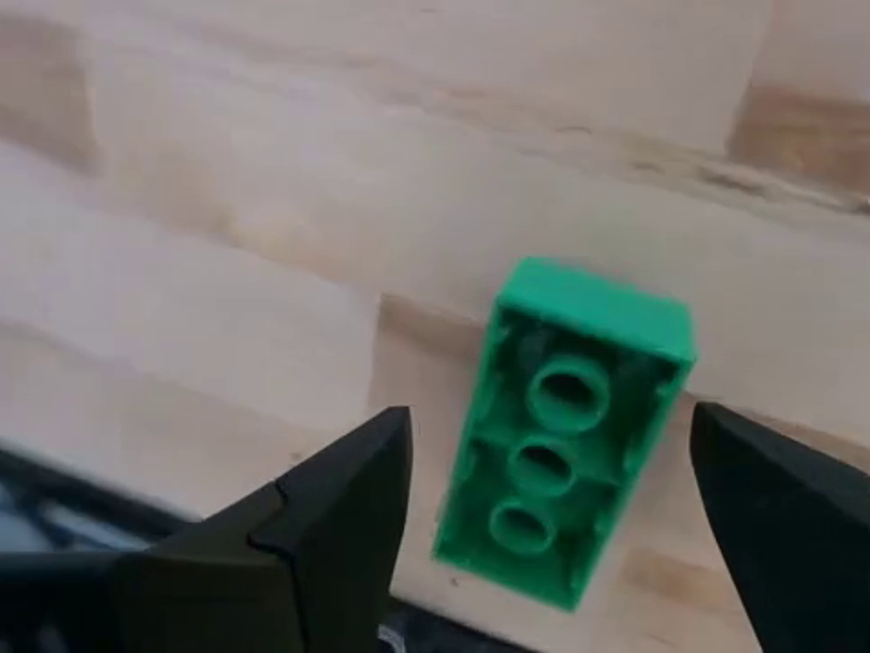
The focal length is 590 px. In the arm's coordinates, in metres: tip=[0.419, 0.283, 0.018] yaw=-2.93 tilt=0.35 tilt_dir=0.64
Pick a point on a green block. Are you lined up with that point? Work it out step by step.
Green block: at (589, 352)
Spot straight below the gripper: (558, 426)
Error right in the picture ≈ 0.005 m
Error up in the picture ≈ 0.018 m
Picture right, in the arm's axes = (cos(yaw), sin(yaw)) = (cos(-2.93), sin(-2.93)) = (-0.978, -0.210)
Picture up, in the arm's axes = (-sin(yaw), cos(yaw)) = (0.210, -0.978)
Move = error right × picture right + error up × picture up = 0.005 × (-0.978, -0.210) + 0.018 × (0.210, -0.978) = (-0.001, -0.019) m
Target = tip + move = (0.419, 0.283) + (-0.001, -0.019) = (0.418, 0.264) m
Distance to move = √((-0.001)² + (-0.019)²) = 0.019 m
Lined up (within 0.02 m)? 0.019 < 0.02, so yes
